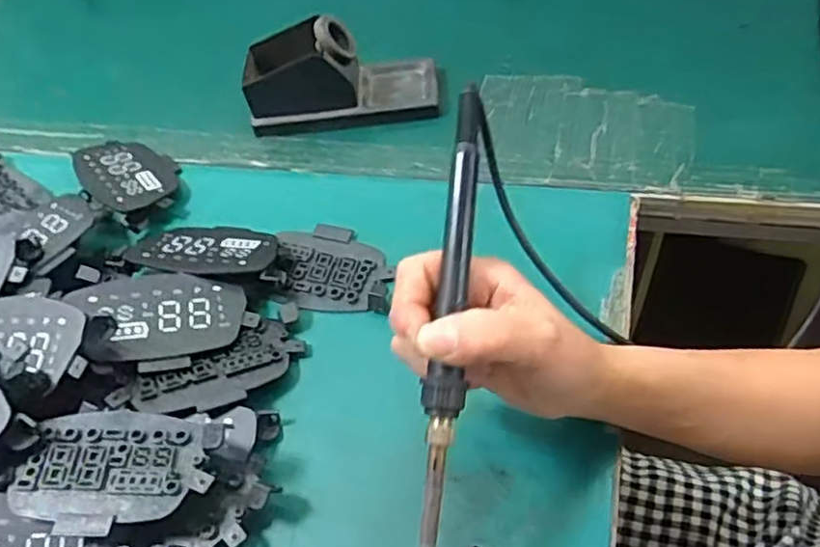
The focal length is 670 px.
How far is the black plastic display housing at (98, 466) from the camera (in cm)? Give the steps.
Edges: (15, 475), (215, 477)
Actual span ≈ 10.4 cm
Span in the image = sqrt((215 - 15)^2 + (477 - 475)^2) = 200 px
Distance = focal length * actual span / span in the image = 670 * 10.4 / 200 = 34.8 cm
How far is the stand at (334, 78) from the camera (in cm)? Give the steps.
Edges: (241, 86), (435, 64)
Actual span ≈ 15.7 cm
Span in the image = sqrt((435 - 241)^2 + (86 - 64)^2) = 195 px
Distance = focal length * actual span / span in the image = 670 * 15.7 / 195 = 53.9 cm
